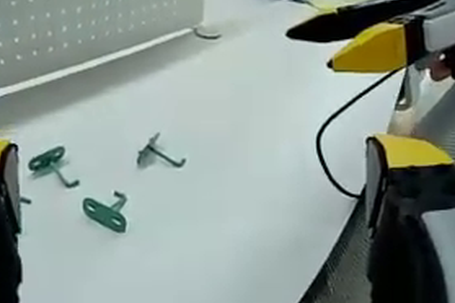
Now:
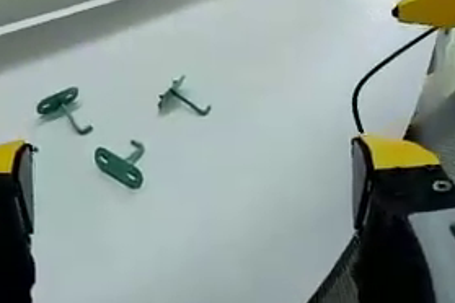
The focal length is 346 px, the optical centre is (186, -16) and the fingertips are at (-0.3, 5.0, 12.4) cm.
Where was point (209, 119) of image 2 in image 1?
[185, 171]
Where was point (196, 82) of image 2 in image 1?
[170, 136]
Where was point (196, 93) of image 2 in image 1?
[171, 147]
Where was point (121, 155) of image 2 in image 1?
[107, 204]
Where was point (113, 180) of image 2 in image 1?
[99, 225]
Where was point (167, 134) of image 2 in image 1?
[147, 185]
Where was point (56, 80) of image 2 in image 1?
[43, 140]
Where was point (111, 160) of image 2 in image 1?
[98, 208]
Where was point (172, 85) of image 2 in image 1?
[149, 142]
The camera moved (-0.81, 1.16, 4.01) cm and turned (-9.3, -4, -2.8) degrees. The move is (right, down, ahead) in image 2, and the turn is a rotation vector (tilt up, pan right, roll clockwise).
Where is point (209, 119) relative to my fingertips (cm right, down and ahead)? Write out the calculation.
Same point in image 1: (185, 171)
Lens distortion: too large to triangulate
Depth by eye ≈ 30.9 cm
Right of the camera ≈ 2.2 cm
Down from the camera ≈ 12.8 cm
From the fingertips = (right, down, depth) - fingertips = (2.2, 12.8, 30.9) - (-0.3, 5.0, 12.4) = (2.5, 7.8, 18.5) cm
Between the fingers? no
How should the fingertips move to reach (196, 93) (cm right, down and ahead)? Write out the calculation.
Same point in image 1: (171, 147)
Lens distortion: too large to triangulate
Depth by eye ≈ 34.1 cm
Right of the camera ≈ 1.0 cm
Down from the camera ≈ 11.2 cm
From the fingertips = (right, down, depth) - fingertips = (1.0, 11.2, 34.1) - (-0.3, 5.0, 12.4) = (1.3, 6.2, 21.7) cm
Between the fingers? no
